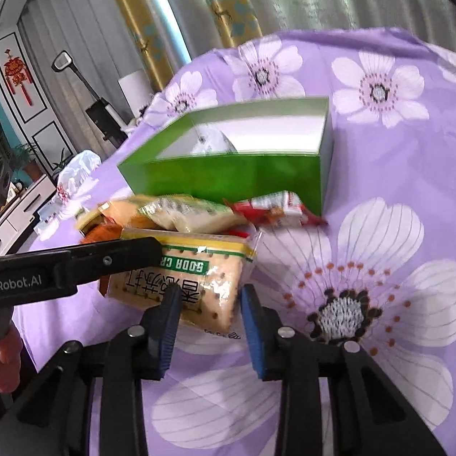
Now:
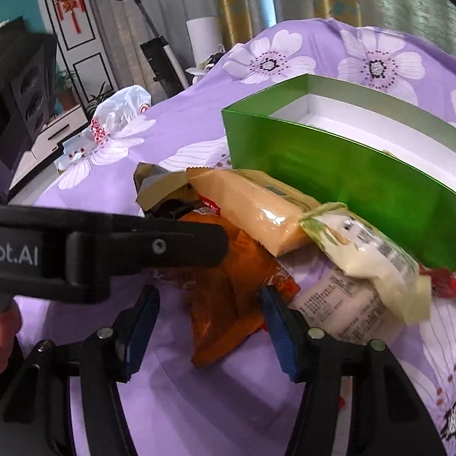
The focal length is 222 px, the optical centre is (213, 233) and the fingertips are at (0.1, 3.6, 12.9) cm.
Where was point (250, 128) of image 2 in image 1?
[144, 172]
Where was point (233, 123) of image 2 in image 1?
[130, 173]
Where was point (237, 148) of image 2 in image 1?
[139, 189]
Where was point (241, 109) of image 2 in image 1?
[134, 160]
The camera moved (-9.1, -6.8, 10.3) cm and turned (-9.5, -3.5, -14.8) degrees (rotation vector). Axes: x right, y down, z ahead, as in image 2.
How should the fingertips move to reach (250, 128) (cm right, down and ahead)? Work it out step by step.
In image 1: (144, 172)
Lens distortion: too large to triangulate
Depth ≈ 16.0 cm
Right of the camera ≈ 3.0 cm
Down from the camera ≈ -8.4 cm
From the fingertips = (right, down, depth) − fingertips = (3.0, -8.4, 16.0) − (0.1, 3.6, 12.9) = (2.9, -12.0, 3.1) cm
Between the fingers? no
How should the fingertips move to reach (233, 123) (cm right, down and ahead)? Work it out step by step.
In image 1: (130, 173)
Lens distortion: too large to triangulate
Depth ≈ 16.9 cm
Right of the camera ≈ 1.7 cm
Down from the camera ≈ -9.2 cm
From the fingertips = (right, down, depth) − fingertips = (1.7, -9.2, 16.9) − (0.1, 3.6, 12.9) = (1.6, -12.8, 4.0) cm
Between the fingers? no
